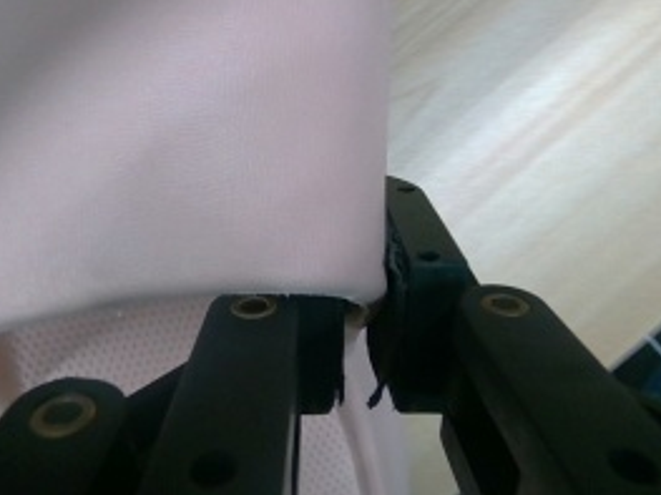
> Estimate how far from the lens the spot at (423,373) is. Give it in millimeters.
88 millimeters
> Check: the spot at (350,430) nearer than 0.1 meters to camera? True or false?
false
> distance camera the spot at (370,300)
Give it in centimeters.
9.3 centimeters
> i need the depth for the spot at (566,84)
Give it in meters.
0.188 meters
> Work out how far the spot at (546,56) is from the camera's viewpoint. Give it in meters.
0.185 meters
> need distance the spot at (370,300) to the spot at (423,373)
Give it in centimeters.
1.5 centimeters
